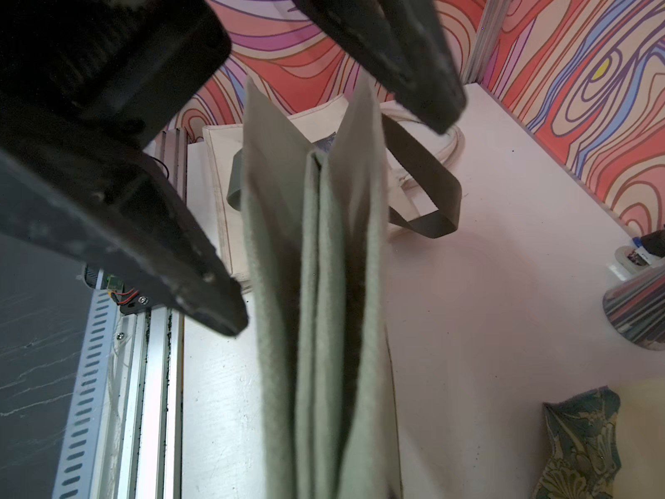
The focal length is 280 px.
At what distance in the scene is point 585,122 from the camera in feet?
1.63

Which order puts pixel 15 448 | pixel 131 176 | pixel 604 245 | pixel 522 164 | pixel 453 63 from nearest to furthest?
pixel 453 63 < pixel 131 176 < pixel 15 448 < pixel 604 245 < pixel 522 164

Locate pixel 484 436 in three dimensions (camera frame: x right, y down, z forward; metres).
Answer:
(0.173, 0.198, 0.312)

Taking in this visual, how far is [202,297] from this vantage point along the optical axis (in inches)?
2.53

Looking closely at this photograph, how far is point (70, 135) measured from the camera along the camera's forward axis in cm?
7.6

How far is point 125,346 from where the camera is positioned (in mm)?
387

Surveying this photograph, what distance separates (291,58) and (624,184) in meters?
0.66

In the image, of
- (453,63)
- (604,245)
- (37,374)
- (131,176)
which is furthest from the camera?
(604,245)

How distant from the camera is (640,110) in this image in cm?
42.2

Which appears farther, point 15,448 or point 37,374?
point 37,374

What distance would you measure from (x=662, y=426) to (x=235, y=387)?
39.6 centimetres

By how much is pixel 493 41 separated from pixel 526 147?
0.897ft

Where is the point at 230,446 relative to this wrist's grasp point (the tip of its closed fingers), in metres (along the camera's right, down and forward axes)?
(-0.120, 0.160, 0.228)

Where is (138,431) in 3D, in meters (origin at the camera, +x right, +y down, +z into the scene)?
(-0.230, 0.202, 0.338)

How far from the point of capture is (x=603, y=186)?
490 millimetres

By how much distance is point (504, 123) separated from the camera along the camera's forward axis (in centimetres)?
59.9

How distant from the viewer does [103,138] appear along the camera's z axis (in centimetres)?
8.8

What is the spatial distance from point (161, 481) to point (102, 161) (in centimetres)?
36.6

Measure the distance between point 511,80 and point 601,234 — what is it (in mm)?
383

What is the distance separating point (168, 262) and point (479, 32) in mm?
836

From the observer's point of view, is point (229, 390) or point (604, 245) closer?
point (229, 390)

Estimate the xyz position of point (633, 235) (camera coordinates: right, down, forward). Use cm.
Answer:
(49.8, -2.1, 44.7)

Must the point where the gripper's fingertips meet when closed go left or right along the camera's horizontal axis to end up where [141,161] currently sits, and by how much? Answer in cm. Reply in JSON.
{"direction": "left", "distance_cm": 6.7}

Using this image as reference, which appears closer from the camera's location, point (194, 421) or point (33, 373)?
point (194, 421)

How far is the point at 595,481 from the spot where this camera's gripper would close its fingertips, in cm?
29.1

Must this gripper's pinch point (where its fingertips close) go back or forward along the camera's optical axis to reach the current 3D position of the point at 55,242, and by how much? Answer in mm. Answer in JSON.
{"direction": "back", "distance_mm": 40}

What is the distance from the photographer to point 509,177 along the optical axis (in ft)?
1.69
